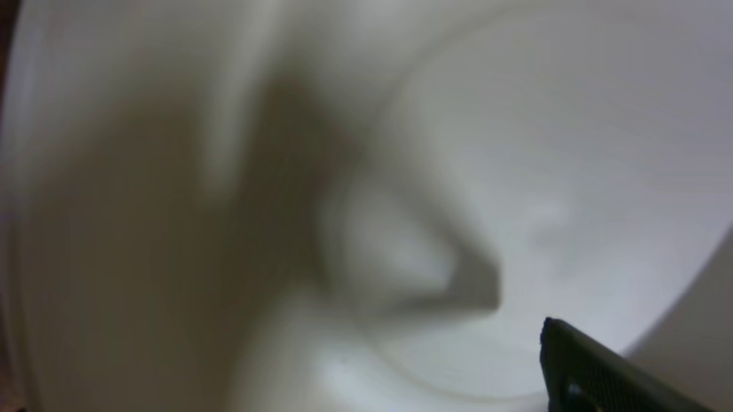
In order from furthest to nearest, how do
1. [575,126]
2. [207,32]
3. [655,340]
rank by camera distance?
[655,340]
[575,126]
[207,32]

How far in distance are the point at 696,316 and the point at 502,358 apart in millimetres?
72

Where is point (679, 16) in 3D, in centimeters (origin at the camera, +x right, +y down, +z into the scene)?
(8.4, -5.0, 9.8)

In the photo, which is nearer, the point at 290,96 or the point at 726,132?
the point at 290,96

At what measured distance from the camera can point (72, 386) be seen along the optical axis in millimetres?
91

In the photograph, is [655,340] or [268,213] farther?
[655,340]

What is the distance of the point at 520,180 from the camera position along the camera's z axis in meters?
0.10

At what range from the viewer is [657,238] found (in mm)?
115

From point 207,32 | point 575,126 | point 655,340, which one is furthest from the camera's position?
point 655,340

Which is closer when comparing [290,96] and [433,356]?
[290,96]

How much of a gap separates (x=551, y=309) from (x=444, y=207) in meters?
0.05

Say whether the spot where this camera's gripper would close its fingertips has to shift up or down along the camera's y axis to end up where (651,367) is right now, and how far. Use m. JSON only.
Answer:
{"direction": "down", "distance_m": 0.022}

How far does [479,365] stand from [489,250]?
3.8 centimetres

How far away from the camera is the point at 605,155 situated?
0.10 meters

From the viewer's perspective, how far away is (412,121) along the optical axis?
91mm

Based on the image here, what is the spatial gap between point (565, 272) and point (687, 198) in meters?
0.04

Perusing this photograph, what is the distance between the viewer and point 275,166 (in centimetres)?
8.8

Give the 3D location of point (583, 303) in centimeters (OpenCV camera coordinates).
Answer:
(7.0, 3.1, 11.7)

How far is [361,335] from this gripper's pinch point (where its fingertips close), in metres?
0.009

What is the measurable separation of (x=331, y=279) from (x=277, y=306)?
0.051 ft

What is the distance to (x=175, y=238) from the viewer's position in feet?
0.29

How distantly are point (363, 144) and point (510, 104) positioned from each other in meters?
0.04

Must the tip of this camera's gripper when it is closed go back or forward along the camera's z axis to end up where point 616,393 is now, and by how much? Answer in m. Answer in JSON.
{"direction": "back", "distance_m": 0.033}

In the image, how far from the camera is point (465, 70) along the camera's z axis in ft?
0.30

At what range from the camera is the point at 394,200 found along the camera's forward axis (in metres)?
0.10

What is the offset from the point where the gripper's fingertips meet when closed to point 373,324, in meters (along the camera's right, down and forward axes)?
(0.003, -0.001, 0.009)

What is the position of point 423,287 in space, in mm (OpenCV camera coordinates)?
(17, 23, 104)
